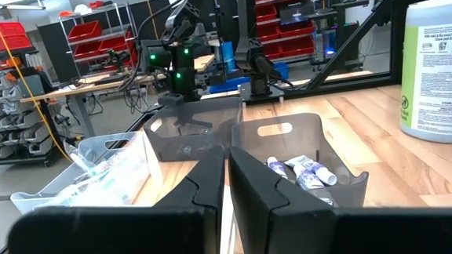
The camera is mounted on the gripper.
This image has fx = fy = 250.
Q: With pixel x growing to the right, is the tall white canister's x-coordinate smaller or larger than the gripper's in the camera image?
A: larger
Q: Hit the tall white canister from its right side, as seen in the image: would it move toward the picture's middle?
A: yes
